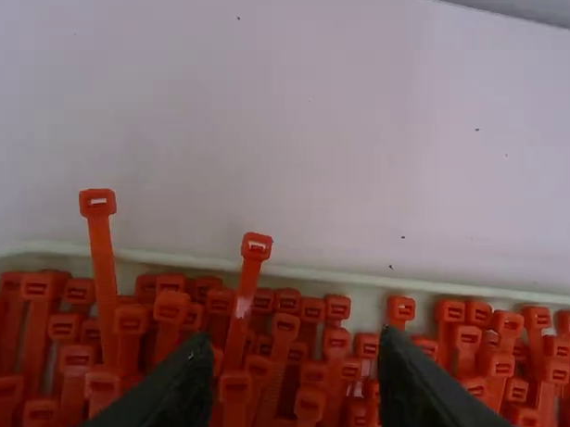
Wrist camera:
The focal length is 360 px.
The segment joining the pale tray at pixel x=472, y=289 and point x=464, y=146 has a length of 0.06 m.
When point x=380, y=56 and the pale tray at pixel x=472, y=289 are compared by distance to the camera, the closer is the pale tray at pixel x=472, y=289.
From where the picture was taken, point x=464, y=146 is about 0.16 m away.
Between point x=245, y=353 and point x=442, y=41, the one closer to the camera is point x=245, y=353.
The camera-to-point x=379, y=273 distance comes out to 0.14 m.
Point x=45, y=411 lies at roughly 0.11 m from the camera.
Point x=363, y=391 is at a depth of 0.13 m.
